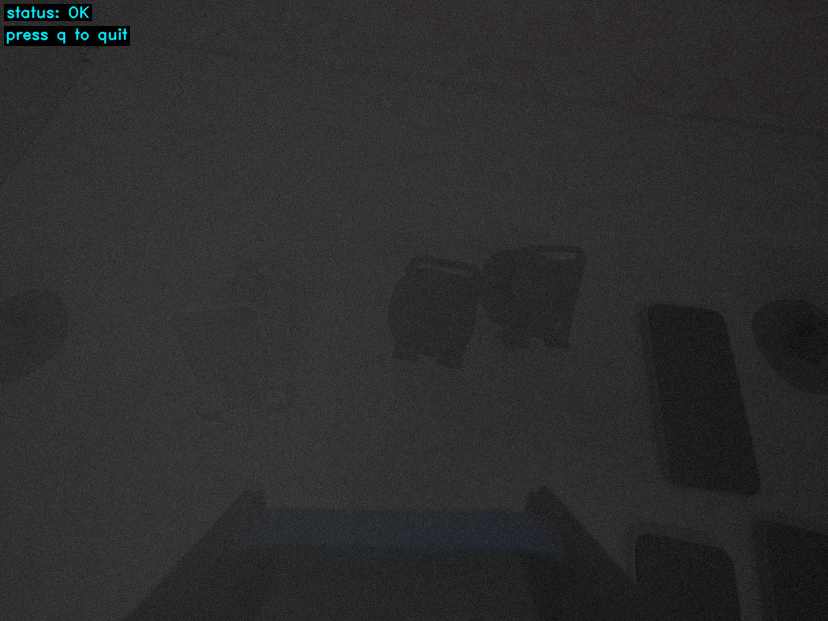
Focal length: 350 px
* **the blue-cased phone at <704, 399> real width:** 7.7 cm.
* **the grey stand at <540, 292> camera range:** 29.1 cm.
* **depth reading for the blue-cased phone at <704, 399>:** 29.4 cm.
